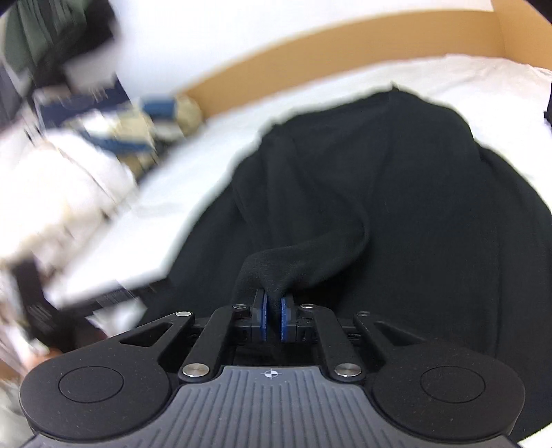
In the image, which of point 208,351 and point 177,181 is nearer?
point 208,351

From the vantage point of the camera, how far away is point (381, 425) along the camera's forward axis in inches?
1.41

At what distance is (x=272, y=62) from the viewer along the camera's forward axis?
87.2cm

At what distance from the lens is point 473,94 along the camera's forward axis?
12.39 inches

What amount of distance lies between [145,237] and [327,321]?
1.281ft

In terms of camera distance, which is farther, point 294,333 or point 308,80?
point 308,80

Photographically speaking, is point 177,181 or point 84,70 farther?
point 84,70

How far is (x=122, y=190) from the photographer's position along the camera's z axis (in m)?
0.762

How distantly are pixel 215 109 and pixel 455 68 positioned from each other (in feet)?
3.197

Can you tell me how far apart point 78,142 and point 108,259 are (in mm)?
569

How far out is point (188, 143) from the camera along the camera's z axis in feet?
2.885

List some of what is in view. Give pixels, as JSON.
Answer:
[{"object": "garment", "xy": [397, 190]}]

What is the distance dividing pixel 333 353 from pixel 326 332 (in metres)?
0.014

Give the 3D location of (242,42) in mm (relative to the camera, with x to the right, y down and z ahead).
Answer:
(-132, -795, 855)

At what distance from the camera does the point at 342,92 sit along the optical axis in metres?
0.571

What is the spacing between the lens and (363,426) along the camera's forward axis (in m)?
0.037

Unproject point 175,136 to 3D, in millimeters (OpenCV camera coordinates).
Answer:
(-442, -429, 1035)

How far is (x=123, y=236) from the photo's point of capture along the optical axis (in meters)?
0.458
